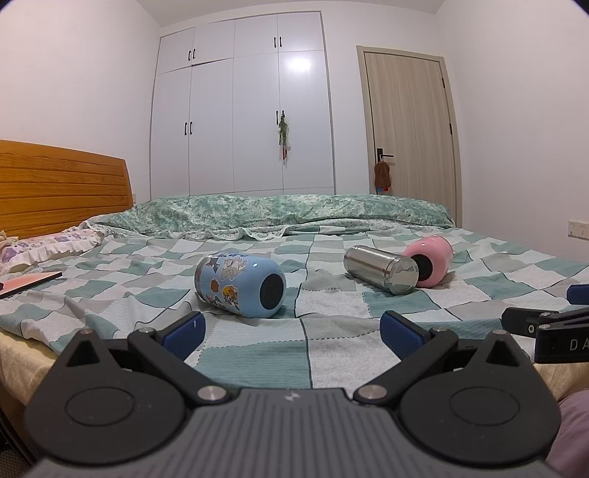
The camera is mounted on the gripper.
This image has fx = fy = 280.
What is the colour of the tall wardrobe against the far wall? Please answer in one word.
White
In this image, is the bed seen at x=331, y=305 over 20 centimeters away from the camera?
Yes.
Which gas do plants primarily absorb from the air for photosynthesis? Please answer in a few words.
Carbon dioxide
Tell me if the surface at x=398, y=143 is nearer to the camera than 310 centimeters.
Yes.
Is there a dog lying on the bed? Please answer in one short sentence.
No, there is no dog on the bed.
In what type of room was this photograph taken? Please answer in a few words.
A bedroom
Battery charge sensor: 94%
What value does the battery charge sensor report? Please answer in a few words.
94%
